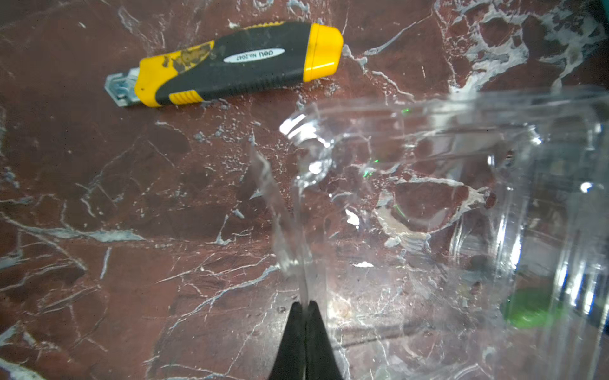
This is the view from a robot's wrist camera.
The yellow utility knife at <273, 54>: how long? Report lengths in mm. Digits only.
161
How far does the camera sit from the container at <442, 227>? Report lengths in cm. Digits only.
16.5
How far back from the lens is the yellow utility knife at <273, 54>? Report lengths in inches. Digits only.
5.2
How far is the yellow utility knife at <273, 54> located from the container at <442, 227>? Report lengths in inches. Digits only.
6.6
